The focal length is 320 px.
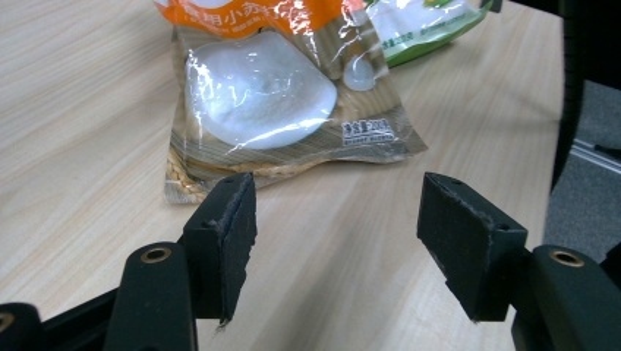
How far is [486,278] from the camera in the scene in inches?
2.85

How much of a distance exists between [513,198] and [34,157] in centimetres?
28.4

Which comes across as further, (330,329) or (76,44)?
(76,44)

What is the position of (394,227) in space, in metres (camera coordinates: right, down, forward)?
(0.046, 0.028, 0.174)

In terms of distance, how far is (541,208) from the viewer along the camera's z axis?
18.9cm

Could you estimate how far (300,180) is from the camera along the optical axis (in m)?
0.188

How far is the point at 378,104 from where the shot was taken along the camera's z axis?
0.660ft

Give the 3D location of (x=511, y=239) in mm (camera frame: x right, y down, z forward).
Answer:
(44, 14, 70)

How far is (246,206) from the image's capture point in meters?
0.091

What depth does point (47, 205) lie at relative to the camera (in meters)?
0.166

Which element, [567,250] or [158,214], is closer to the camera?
[567,250]

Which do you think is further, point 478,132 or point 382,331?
point 478,132

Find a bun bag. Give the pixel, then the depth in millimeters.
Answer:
(416, 18), 234 millimeters

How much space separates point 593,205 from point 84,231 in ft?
4.273

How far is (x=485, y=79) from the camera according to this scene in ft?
0.845

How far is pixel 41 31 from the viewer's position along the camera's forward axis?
25.1 cm

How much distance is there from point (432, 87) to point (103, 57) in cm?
25.3

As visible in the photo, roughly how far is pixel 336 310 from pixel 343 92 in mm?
126
